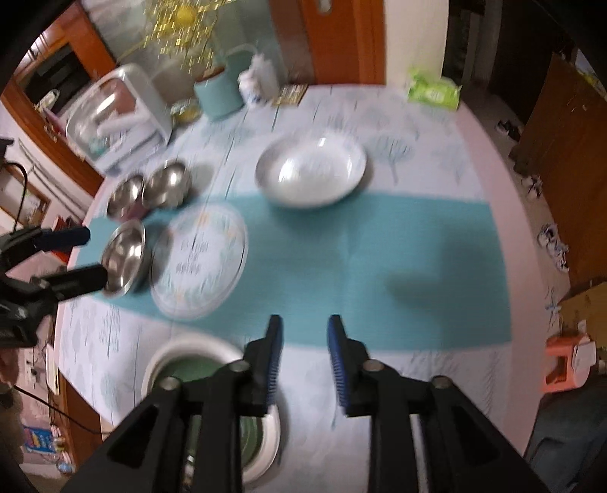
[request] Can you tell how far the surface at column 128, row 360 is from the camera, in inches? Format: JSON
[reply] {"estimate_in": 11.4}
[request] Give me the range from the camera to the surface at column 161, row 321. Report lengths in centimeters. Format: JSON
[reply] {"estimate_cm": 30.8}
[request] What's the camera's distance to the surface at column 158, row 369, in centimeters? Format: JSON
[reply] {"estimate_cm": 26.1}
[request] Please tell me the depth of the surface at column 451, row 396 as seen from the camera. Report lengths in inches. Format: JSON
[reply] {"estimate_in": 2.2}
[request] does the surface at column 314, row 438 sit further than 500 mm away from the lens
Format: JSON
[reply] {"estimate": false}
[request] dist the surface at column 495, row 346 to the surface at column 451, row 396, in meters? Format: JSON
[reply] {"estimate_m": 0.266}
